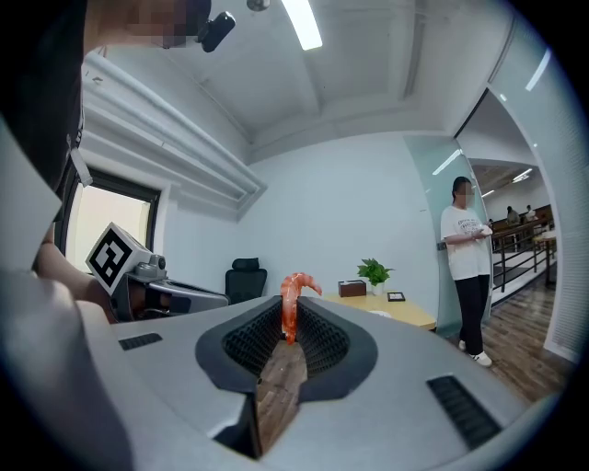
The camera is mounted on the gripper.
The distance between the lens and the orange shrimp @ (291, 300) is 4 in.
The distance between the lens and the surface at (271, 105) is 71 in.
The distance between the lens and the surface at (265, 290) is 65 in.
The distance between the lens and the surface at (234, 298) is 54 in.
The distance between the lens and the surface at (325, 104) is 72 in.
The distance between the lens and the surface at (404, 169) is 49 in.
